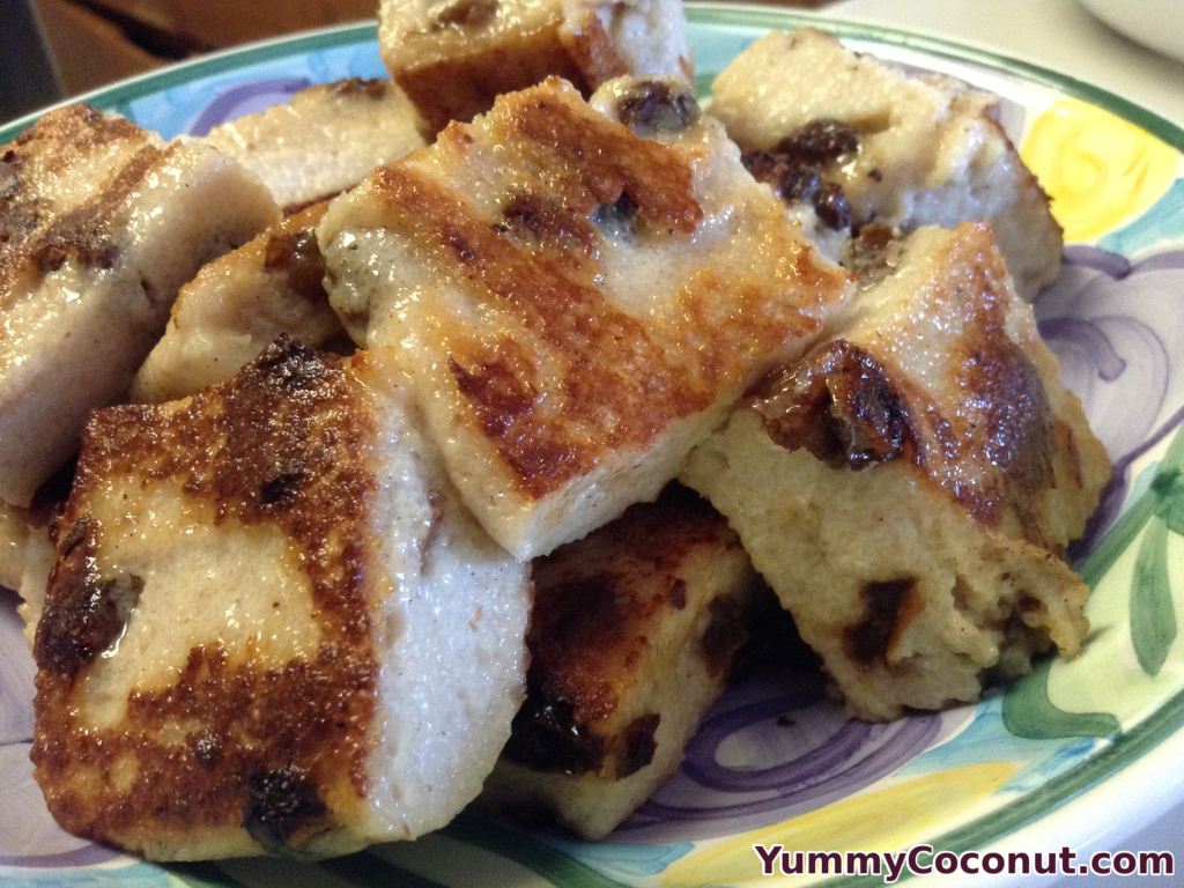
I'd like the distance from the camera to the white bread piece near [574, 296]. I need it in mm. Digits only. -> 171
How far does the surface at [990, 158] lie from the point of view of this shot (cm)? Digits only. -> 21.4
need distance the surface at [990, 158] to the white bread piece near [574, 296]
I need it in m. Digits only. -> 0.077
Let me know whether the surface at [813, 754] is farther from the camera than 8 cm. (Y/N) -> Y
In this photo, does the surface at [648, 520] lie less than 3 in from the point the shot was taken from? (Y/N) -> N
